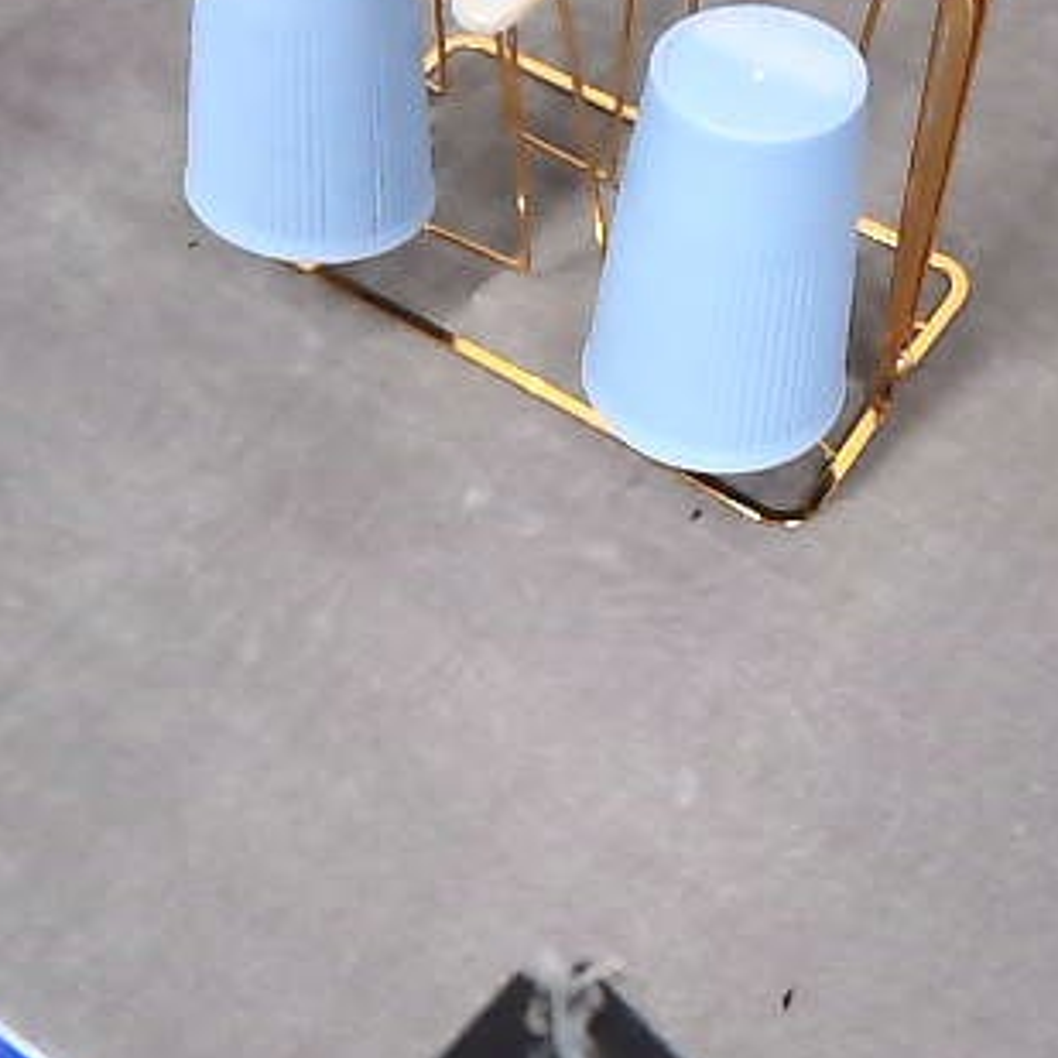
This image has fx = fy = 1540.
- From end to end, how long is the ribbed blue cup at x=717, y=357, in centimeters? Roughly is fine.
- 12 cm
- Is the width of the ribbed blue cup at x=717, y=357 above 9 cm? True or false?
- false
